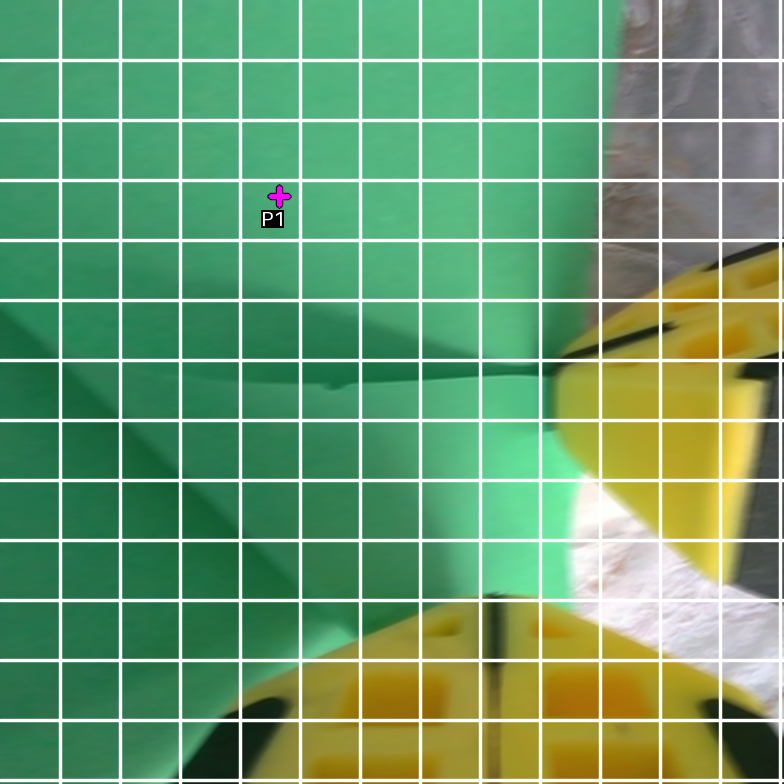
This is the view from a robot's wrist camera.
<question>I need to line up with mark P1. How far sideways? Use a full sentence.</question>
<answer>Lining my fingers up with mark P1 takes a sideways move of 2.8cm to the left.</answer>
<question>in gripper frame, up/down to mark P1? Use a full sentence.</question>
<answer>In the tool frame, the up-or-down offset from the tool line to mark P1 is 5.9cm up.</answer>
